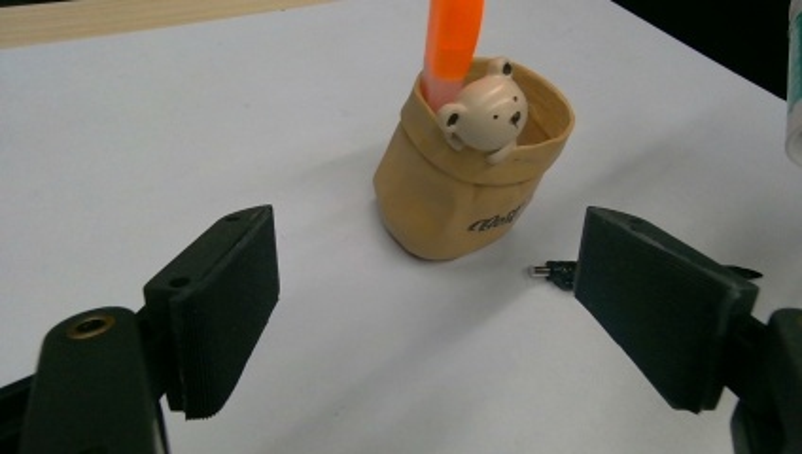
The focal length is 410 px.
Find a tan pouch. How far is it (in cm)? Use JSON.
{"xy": [453, 197], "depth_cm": 17.9}
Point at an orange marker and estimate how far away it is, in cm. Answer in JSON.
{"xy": [447, 52], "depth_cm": 15.4}
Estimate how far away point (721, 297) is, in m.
0.068
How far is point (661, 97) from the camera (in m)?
0.376
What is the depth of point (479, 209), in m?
0.185
